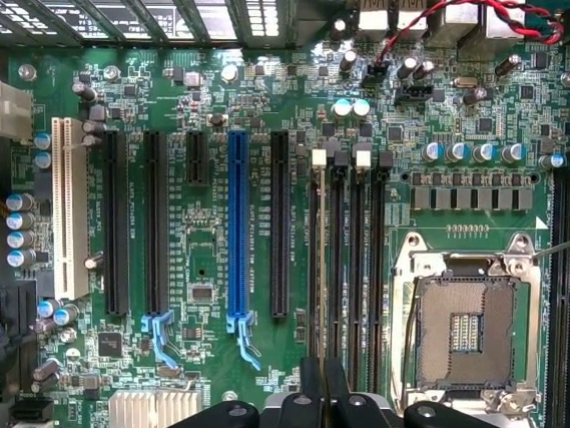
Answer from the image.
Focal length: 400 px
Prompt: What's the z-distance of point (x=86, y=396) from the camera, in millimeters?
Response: The camera is 202 mm from point (x=86, y=396).

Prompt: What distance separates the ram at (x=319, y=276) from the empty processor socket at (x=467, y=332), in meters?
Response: Best guess: 0.083 m.

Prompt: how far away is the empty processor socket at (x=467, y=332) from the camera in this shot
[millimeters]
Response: That's 200 mm.

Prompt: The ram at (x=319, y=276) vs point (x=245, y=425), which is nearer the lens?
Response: Point (x=245, y=425) is nearer.

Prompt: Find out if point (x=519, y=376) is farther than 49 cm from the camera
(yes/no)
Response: No

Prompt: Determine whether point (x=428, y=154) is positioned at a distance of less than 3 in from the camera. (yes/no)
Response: No

